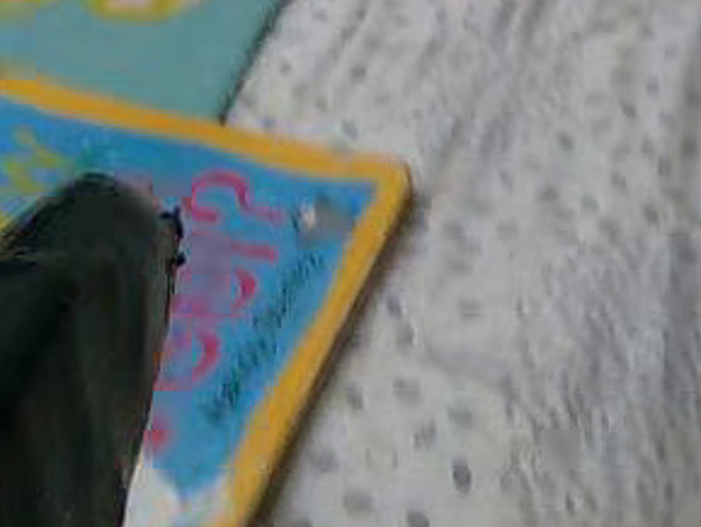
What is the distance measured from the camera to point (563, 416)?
28.1 centimetres

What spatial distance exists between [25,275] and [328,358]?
8.88 inches

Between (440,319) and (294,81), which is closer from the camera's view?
(440,319)

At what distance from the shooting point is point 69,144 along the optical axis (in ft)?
1.198

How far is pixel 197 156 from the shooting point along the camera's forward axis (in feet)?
1.173

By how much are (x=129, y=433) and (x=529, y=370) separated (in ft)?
0.697

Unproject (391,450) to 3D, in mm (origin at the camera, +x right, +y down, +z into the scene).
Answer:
(12, 51, 281)

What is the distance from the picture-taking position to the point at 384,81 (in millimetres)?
388

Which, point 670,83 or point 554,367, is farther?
point 670,83

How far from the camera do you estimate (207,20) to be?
423mm

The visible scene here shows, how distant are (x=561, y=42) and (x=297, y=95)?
4.28 inches

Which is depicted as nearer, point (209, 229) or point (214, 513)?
point (214, 513)

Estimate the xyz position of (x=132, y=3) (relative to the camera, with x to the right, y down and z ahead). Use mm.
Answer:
(-96, -114, 437)

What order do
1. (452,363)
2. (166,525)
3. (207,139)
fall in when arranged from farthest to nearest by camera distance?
(207,139), (452,363), (166,525)

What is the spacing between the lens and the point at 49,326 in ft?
0.234

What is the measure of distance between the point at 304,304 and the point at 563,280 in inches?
3.24

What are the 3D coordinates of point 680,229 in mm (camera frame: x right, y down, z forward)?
(109, -11, 322)

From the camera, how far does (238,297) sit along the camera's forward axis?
31.1cm

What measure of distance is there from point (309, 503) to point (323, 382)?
3.8 cm

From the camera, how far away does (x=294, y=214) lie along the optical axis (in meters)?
0.334

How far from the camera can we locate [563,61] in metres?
0.384

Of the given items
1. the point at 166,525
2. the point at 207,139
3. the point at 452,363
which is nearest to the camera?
the point at 166,525

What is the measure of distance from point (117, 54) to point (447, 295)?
187 mm
